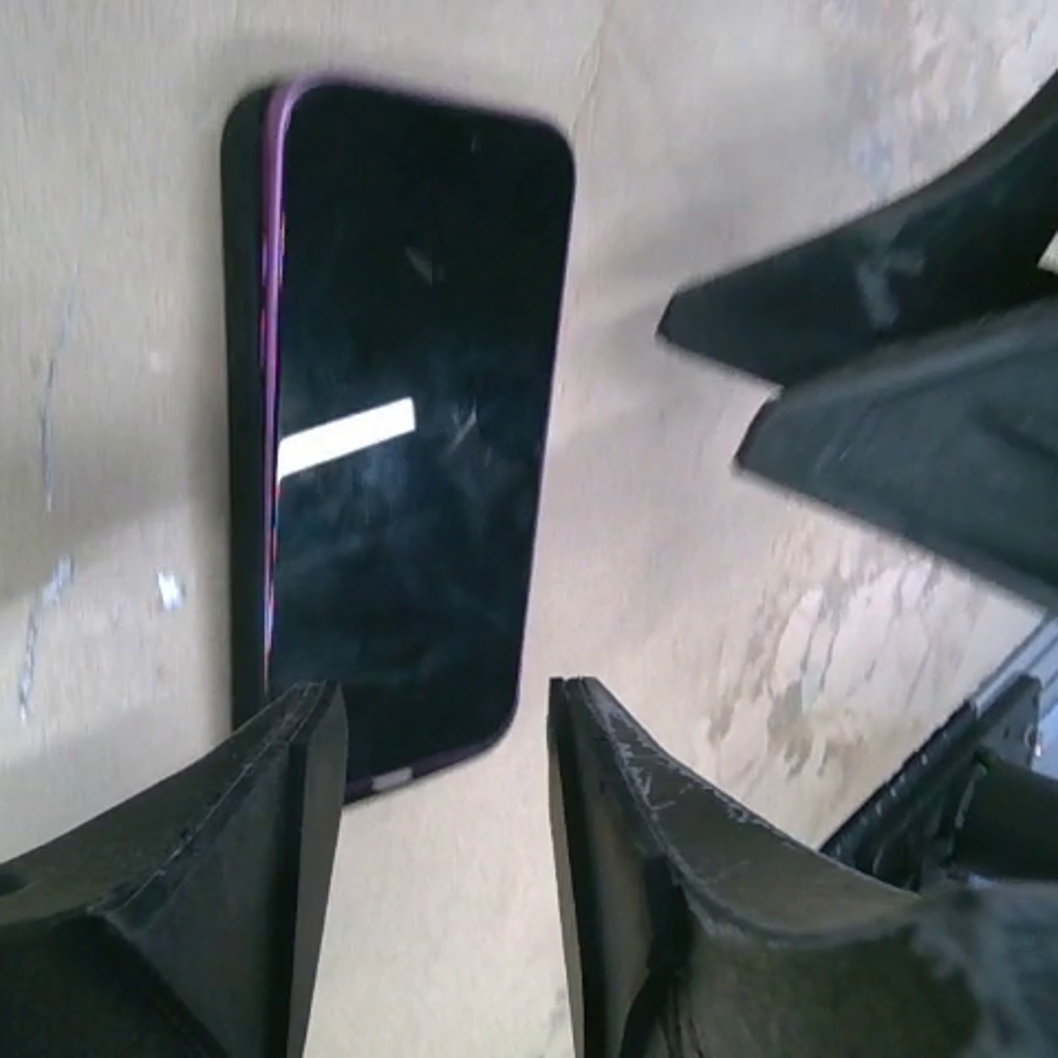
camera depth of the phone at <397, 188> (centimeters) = 18
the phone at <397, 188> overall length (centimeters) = 15
